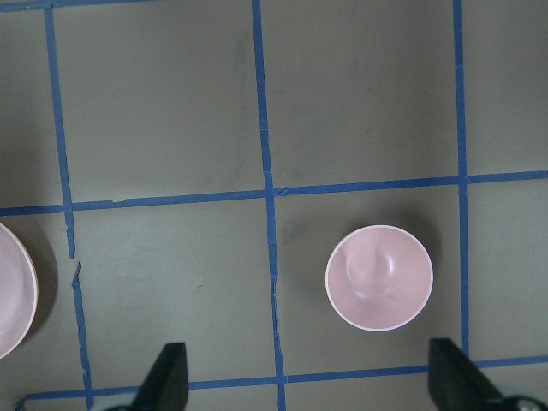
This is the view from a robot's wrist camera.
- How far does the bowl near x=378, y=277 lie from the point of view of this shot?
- About 480 millimetres
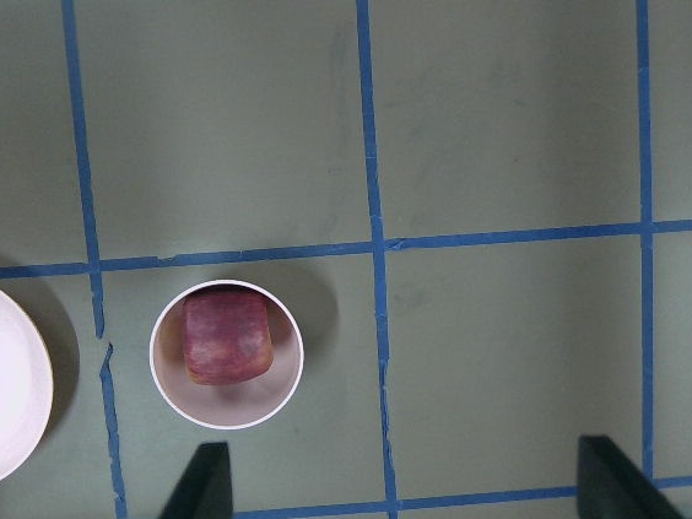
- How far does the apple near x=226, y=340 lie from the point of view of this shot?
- About 435 millimetres
